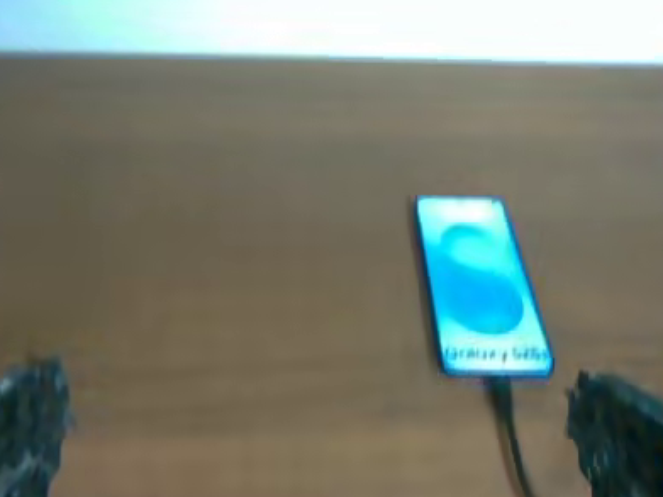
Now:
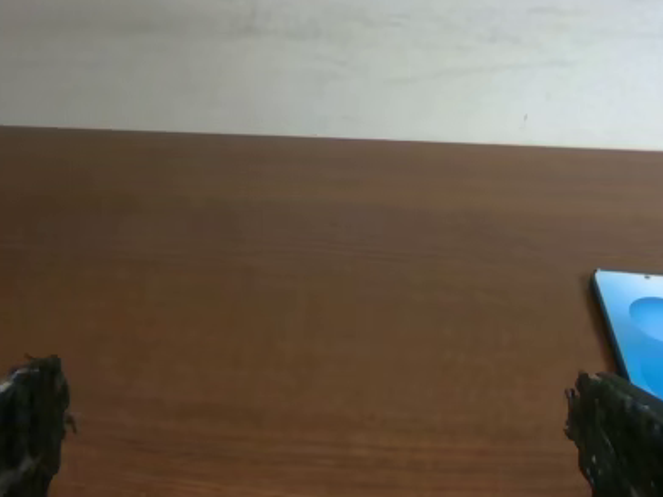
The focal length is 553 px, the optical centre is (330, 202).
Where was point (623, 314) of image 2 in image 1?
[436, 243]
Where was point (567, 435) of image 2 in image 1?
[383, 357]
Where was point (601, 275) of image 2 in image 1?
[422, 203]
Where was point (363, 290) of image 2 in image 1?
[216, 236]
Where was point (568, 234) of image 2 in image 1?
[401, 160]
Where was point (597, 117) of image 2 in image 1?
[436, 29]
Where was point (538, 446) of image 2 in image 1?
[360, 370]
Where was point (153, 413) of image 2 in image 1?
hidden
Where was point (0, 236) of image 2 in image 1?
out of view
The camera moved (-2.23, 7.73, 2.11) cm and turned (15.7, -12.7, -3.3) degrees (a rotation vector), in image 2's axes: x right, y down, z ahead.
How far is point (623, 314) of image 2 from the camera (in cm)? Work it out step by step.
Match in image 1: (436, 243)
Lens distortion: small
Corrected for the turn = (436, 243) rotated by (-15.7, 12.7, 3.3) degrees = (576, 423)
Parallax in y = 423 - 314 = 109 px
Pixels from centre = 423 - 202 = 221 px
Depth = (focal length * move down - pixels from centre * move ahead) / parallax = (553 * 7.73 - 221 * 2.11) / 109 = (4274.69 - 466.31) / 109 = 3808.38 / 109 = 34.9 cm
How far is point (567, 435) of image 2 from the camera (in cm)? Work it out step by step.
Match in image 1: (383, 357)
Lens distortion: small
Corrected for the turn = (383, 357) rotated by (-15.7, 12.7, 3.3) degrees = (512, 560)
Parallax in y = 560 - 435 = 125 px
Pixels from centre = 560 - 202 = 358 px
Depth = (focal length * move down - pixels from centre * move ahead) / parallax = (553 * 7.73 - 358 * 2.11) / 125 = (4274.69 - 755.38) / 125 = 3519.31 / 125 = 28.2 cm
